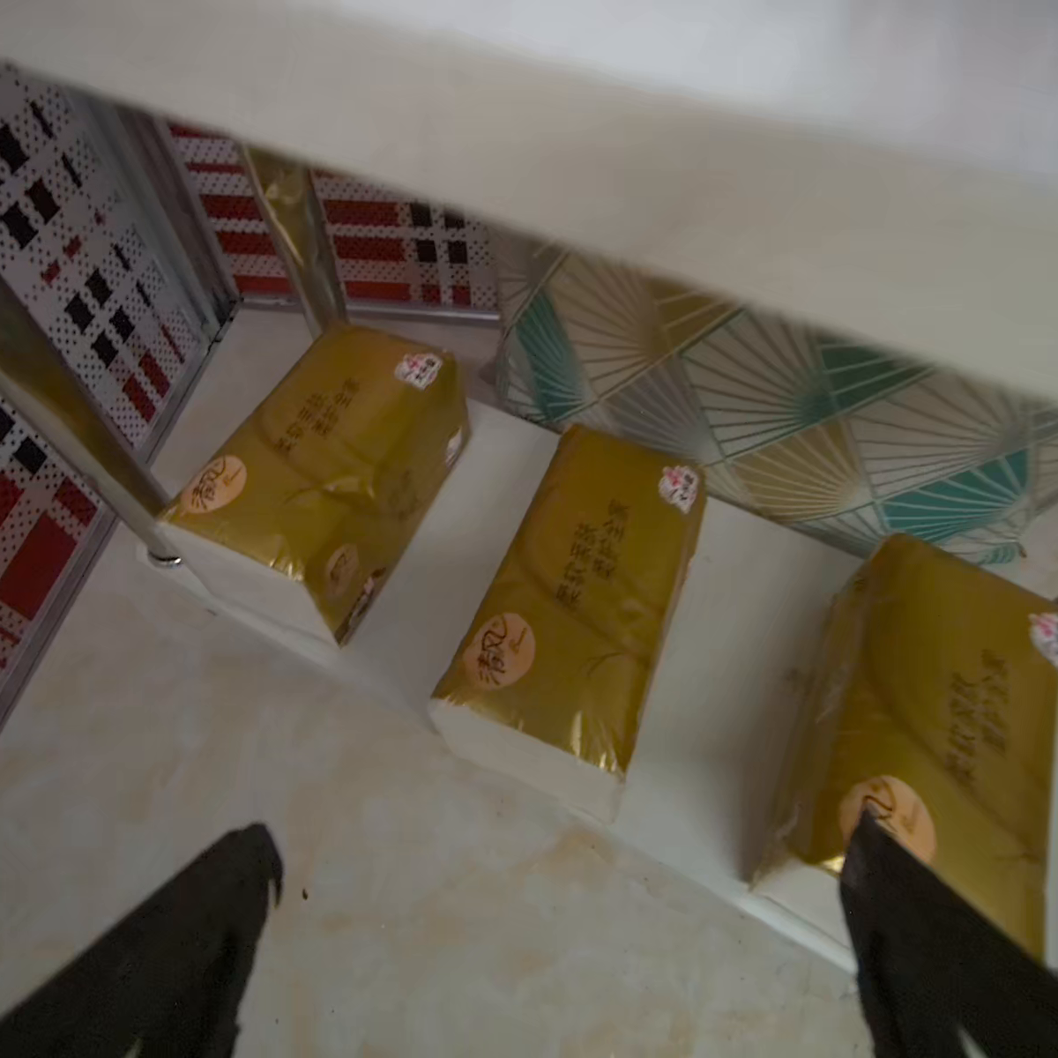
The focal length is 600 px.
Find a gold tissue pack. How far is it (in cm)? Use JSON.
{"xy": [295, 519], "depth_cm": 27.6}
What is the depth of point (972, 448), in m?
0.269
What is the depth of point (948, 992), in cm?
6.9
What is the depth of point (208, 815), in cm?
33.5
